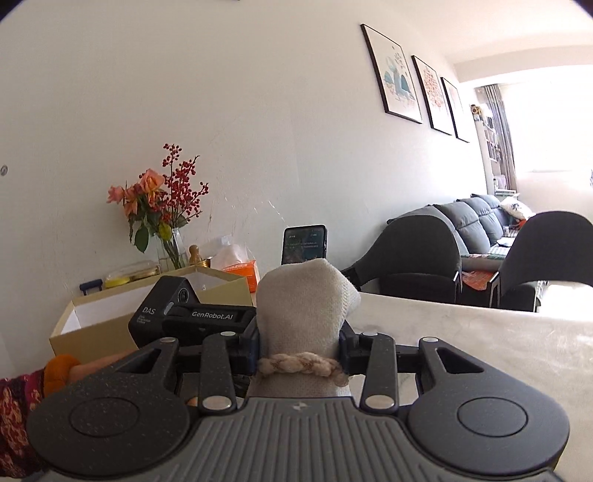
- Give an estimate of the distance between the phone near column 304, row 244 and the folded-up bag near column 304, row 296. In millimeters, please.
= 330
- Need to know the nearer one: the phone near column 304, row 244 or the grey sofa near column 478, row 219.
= phone
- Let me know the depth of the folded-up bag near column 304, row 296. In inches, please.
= 4.9
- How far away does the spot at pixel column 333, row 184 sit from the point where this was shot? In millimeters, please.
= 1193
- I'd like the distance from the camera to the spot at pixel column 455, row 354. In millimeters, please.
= 75
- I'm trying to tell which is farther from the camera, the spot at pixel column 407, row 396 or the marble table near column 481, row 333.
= marble table near column 481, row 333
